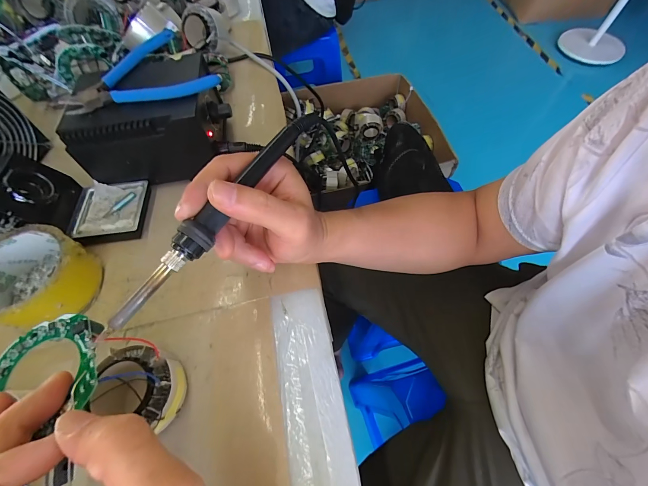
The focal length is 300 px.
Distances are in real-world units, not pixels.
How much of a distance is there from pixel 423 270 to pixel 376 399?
0.443m

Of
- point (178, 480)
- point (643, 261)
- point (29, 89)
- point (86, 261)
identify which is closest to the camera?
point (178, 480)

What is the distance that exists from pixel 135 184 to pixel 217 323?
7.48 inches

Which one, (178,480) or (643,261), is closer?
(178,480)

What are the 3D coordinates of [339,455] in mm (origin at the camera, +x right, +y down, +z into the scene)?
(12, 160, 224)

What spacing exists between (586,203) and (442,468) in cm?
32.9

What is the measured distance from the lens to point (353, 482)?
0.218m

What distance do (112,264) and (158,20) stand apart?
341 millimetres

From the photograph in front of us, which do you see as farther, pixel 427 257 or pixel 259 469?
pixel 427 257

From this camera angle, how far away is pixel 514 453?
1.066ft

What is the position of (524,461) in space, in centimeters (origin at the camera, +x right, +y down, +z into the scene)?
(21.4, 23.4, 31.7)

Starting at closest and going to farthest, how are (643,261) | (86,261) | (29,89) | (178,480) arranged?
(178,480), (643,261), (86,261), (29,89)

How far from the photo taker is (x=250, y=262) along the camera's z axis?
0.742 ft

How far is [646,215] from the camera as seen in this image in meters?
0.208

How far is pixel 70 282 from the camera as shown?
26.0cm

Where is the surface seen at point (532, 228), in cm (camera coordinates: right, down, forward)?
(20.3, -1.4, 28.9)

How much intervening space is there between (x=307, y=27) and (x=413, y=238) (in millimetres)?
988

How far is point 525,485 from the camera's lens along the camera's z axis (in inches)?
12.78

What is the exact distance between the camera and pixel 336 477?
0.217 m

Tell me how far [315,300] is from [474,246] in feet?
0.677

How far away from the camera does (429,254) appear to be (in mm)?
343

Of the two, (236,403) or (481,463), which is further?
(481,463)

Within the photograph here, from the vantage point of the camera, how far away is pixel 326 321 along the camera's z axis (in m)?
0.278
